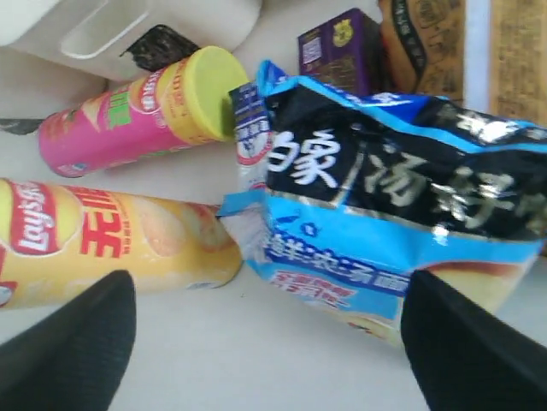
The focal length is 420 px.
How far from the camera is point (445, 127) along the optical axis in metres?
0.170

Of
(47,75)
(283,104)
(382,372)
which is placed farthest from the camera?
(47,75)

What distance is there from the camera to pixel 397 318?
20.8cm

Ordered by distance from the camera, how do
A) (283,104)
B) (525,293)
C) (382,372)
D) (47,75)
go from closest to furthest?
(283,104) → (525,293) → (382,372) → (47,75)

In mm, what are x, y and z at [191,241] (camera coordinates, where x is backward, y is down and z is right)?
(-294, 38, -57)

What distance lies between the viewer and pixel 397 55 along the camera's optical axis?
0.251 metres

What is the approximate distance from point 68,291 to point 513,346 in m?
0.221

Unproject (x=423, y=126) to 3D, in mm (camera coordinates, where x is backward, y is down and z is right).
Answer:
(-172, -25, 62)

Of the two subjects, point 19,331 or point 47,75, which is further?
point 19,331

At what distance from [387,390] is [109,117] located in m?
0.293

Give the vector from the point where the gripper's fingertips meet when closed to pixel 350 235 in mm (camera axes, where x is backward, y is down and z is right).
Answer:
(-60, -11, 34)

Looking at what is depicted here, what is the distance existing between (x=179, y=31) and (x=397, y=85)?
0.166 metres

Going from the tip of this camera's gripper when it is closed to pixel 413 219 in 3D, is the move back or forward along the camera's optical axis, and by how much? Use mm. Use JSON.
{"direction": "forward", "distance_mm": 51}

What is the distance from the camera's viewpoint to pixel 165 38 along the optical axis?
322 millimetres

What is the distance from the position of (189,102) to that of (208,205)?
0.083 meters

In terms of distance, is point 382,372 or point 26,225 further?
point 382,372

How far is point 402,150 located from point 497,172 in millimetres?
35

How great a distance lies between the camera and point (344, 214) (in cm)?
18.0

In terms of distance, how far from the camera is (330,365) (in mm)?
279

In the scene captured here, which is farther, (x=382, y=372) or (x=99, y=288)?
(x=382, y=372)

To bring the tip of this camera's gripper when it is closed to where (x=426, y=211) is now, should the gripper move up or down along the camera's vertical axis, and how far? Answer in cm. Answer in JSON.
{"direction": "up", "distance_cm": 2.2}

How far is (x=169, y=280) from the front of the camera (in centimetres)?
28.8

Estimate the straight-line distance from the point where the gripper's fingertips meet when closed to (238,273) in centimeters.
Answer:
22.0

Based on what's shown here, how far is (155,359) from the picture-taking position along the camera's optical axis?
373mm

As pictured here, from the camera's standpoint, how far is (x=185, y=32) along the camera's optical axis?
323 mm

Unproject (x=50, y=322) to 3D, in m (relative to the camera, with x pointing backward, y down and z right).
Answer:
(-0.086, 0.027, -0.045)

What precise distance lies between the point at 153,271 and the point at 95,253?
0.045 meters
